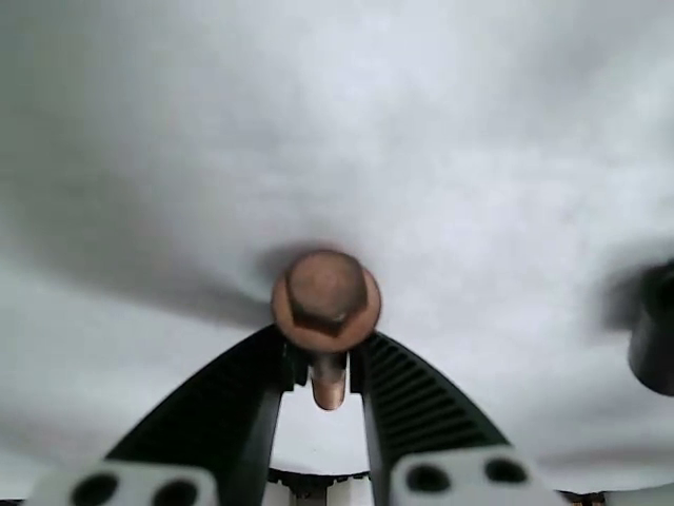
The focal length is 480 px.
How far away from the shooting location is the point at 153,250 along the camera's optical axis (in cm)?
11.4

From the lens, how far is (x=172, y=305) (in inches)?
5.22

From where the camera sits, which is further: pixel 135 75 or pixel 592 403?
pixel 592 403

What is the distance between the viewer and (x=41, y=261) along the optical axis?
4.65 inches

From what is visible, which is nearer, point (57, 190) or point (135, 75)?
point (135, 75)

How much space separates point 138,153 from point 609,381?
0.163 meters

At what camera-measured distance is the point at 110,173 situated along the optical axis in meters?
0.096

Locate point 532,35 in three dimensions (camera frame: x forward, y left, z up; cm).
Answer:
(7.4, -3.1, 3.3)

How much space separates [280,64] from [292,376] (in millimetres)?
74

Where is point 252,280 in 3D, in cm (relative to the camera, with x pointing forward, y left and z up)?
(12.3, 2.0, -0.9)

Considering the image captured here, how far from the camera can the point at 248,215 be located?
4.12 inches

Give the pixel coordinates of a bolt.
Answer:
[325,300]

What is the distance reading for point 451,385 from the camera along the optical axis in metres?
0.099

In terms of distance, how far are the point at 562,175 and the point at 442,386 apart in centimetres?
4.9

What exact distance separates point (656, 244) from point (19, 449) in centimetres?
27.4

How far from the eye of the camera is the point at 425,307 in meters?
0.132

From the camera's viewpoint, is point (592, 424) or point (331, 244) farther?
point (592, 424)

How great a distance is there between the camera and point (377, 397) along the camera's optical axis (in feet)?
0.318
